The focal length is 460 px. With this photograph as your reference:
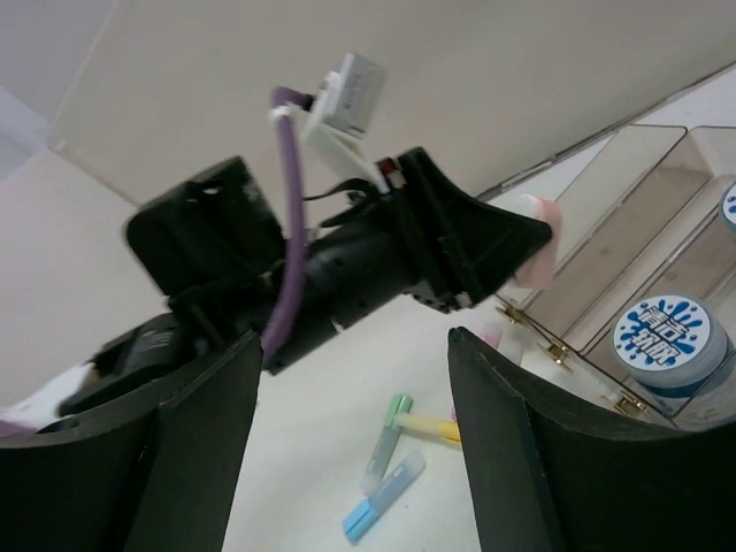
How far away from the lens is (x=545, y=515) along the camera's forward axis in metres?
0.068

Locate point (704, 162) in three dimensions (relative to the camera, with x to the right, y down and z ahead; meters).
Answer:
(0.308, -0.107, 0.413)

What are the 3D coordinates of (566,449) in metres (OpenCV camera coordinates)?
(0.026, 0.023, 0.060)

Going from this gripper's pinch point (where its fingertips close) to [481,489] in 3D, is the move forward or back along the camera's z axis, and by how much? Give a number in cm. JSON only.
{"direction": "back", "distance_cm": 4.1}

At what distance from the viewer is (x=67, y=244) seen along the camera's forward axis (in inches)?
32.63

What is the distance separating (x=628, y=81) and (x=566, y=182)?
0.482 feet

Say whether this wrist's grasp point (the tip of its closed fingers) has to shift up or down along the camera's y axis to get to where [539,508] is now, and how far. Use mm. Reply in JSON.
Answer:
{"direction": "down", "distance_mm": 17}

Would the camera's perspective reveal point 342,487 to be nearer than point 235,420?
No

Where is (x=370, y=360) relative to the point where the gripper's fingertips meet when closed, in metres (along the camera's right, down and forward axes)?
(0.006, 0.099, 0.517)

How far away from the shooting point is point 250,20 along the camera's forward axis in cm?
62.8

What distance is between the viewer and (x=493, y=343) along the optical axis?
0.495 m

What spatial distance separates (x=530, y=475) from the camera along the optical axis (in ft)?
0.243

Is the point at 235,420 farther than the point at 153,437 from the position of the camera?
Yes

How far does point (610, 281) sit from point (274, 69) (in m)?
0.545

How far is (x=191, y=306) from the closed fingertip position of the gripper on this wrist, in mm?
120

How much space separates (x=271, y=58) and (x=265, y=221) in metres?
0.532

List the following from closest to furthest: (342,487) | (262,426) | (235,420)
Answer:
(235,420), (342,487), (262,426)

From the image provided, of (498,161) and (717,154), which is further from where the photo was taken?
(498,161)

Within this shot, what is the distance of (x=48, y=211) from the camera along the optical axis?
82.7 cm

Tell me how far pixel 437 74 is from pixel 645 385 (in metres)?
0.494

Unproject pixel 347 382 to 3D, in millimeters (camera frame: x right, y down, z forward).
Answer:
(-33, 153, 676)

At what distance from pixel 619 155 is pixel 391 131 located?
1.132ft

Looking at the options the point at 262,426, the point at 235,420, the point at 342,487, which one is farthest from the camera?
the point at 262,426

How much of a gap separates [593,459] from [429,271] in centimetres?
20.9

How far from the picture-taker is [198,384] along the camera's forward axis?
0.096 metres

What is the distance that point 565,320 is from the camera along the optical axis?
43.3 centimetres

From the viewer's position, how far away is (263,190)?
2.801 feet
